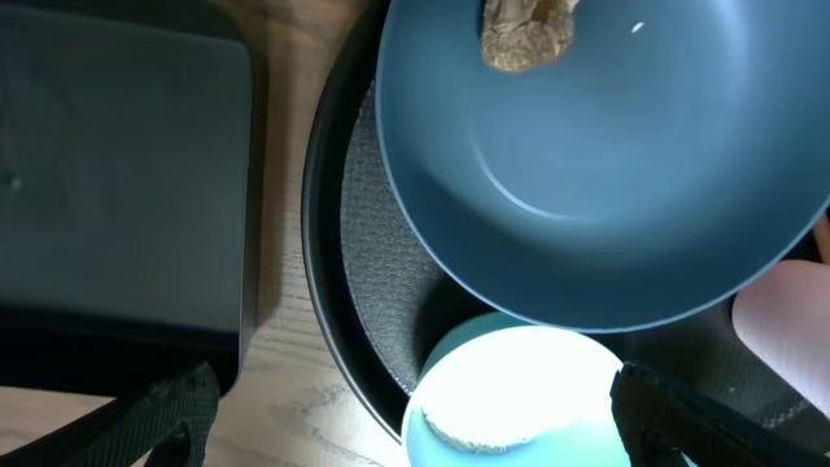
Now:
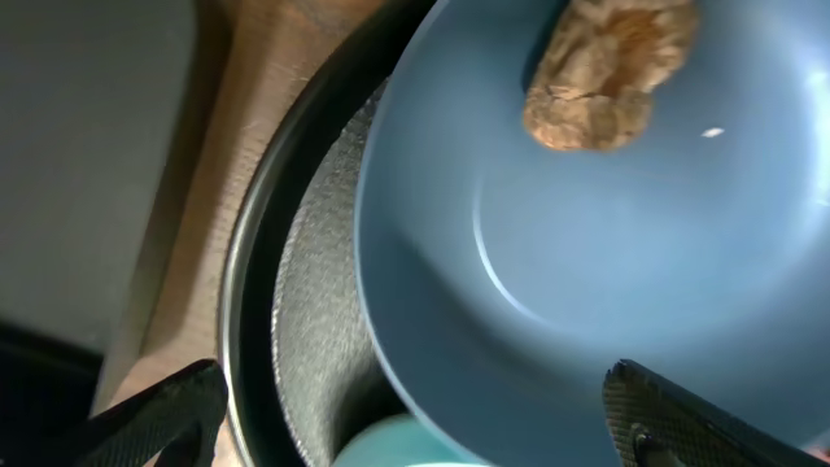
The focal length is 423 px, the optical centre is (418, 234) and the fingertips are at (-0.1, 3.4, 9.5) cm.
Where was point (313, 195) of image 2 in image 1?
[351, 164]
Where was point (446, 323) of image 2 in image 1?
[474, 233]
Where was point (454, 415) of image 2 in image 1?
[498, 289]
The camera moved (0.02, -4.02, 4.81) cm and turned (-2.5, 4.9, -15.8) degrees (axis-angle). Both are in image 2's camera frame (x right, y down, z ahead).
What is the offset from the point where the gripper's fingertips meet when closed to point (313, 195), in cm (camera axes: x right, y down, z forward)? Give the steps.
Same point in image 1: (351, 164)
Lens distortion: small
With the camera's turn undone = (351, 164) rotated by (2.5, -4.9, 15.8) degrees = (338, 123)
Shift in y = 123 - 195 = -72 px
Pixels from centre = 123 - 234 = -111 px
Depth = (focal length * move down - pixels from centre * move ahead) / shift = (423 * (-4.02) - (-111) * 4.81) / (-72) = (-1700.46 - (-533.91)) / (-72) = -1166.55 / (-72) = 16.2 cm
Right of the camera = (x - centre x) * depth / focal length = (313 - 418) * 16.2 / 423 = -4.0 cm
Down from the camera = (y - centre y) * depth / focal length = (195 - 234) * 16.2 / 423 = -1.5 cm
From the fingertips = (right, down, depth) - fingertips = (-4.0, -1.5, 16.2) - (-0.1, 3.4, 9.5) = (-3.9, -4.9, 6.7) cm
Would closing now pinch that exact spot? no
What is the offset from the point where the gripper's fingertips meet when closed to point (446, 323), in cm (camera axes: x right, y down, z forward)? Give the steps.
Same point in image 1: (474, 233)
Lens distortion: small
With the camera's turn undone = (474, 233) rotated by (2.5, -4.9, 15.8) degrees = (439, 225)
Shift in y = 225 - 323 = -98 px
Pixels from centre = 225 - 234 = -9 px
Depth = (focal length * move down - pixels from centre * move ahead) / shift = (423 * (-4.02) - (-9) * 4.81) / (-98) = (-1700.46 - (-43.29)) / (-98) = -1657.17 / (-98) = 16.9 cm
Right of the camera = (x - centre x) * depth / focal length = (446 - 418) * 16.9 / 423 = 1.1 cm
Down from the camera = (y - centre y) * depth / focal length = (323 - 234) * 16.9 / 423 = 3.6 cm
From the fingertips = (right, down, depth) - fingertips = (1.1, 3.6, 16.9) - (-0.1, 3.4, 9.5) = (1.2, 0.2, 7.4) cm
Would closing now pinch that exact spot? no
